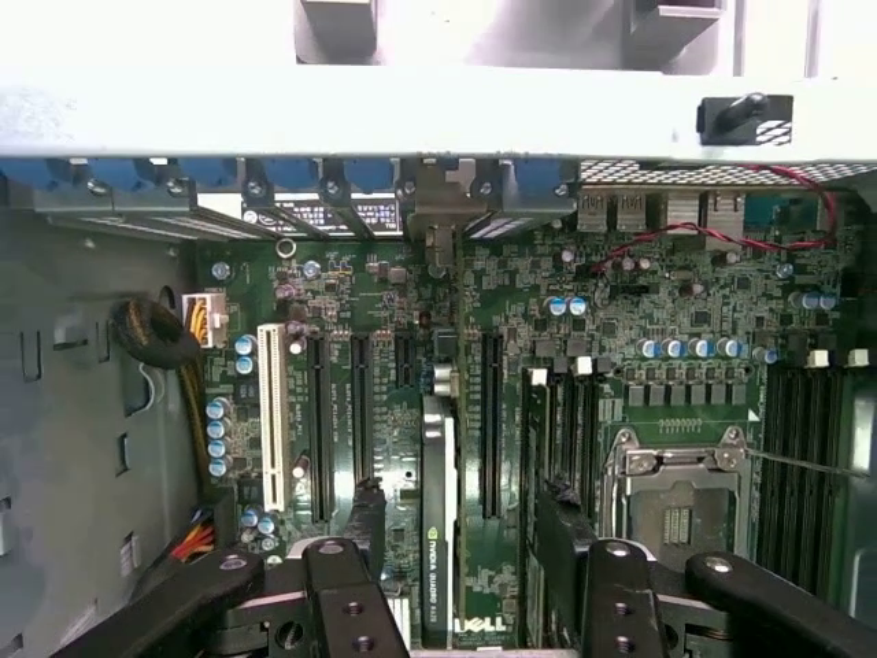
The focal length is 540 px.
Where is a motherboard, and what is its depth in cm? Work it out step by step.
Position in the image: (522, 363)
Opposite edges: (209, 442), (818, 404)
Apparent size = sqrt((818 - 209)**2 + (442 - 404)**2) = 610 px
Actual size ~ 29.8 cm
Distance = focal length * actual size / apparent size = 540 * 29.8 / 610 = 26.4 cm
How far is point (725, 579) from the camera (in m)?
0.092
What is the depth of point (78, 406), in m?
0.174
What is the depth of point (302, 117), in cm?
10.2
